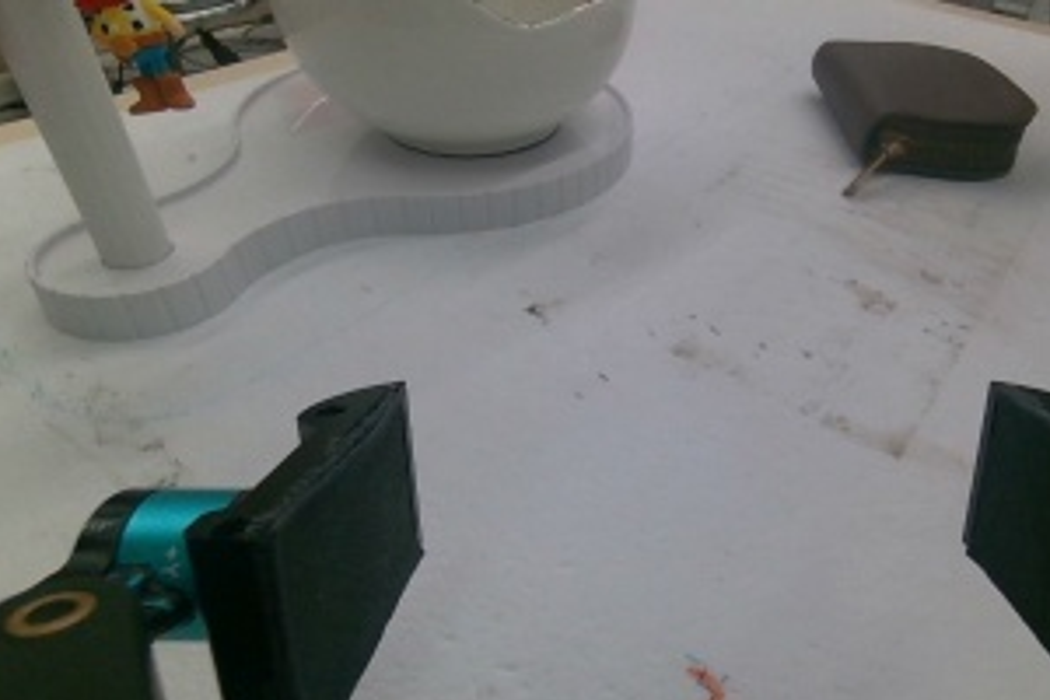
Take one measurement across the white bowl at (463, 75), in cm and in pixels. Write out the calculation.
True size ≈ 10.7 cm
Edge pixels: (313, 77), (607, 77)
Size in the image = 607 - 313 = 294 px
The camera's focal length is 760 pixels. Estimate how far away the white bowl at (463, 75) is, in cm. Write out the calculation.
Depth = focal length · true size / size in the image = 760 · 10.7 / 294 = 27.7 cm
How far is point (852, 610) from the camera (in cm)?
17.1
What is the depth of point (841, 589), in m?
0.175
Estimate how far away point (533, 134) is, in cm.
29.6
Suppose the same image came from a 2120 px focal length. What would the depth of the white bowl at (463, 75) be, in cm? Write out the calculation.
Depth = focal length · true size / size in the image = 2120 · 10.7 / 294 = 77.2 cm
